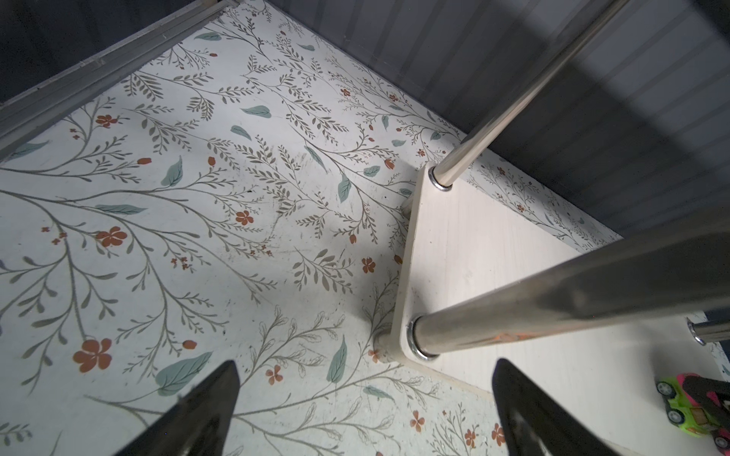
Question: Estimate depth: point column 81, row 120.
[A] 8.4 inches
[B] 29.8 inches
[C] 15.8 inches
Answer: [A] 8.4 inches

Question: What's the camera depth reading for point column 471, row 428?
[A] 4.6 inches
[B] 9.4 inches
[C] 19.3 inches
[D] 39.4 inches
Answer: [B] 9.4 inches

Question: I'm trying to figure out if point column 479, row 361 or point column 243, row 145 is closer to the camera. Which?
[A] point column 243, row 145
[B] point column 479, row 361
Answer: [B] point column 479, row 361

Question: How far is point column 388, row 42 from me, looking through this camera?
[A] 77.2 inches
[B] 36.9 inches
[C] 17.6 inches
[D] 161.8 inches
Answer: [C] 17.6 inches

Question: Find the depth of point column 599, row 429.
[A] 8.6 inches
[B] 17.2 inches
Answer: [A] 8.6 inches

Question: Point column 246, row 221 and point column 479, row 361: distance?
[A] 8.8 inches
[B] 5.3 inches
[C] 3.2 inches
Answer: [A] 8.8 inches

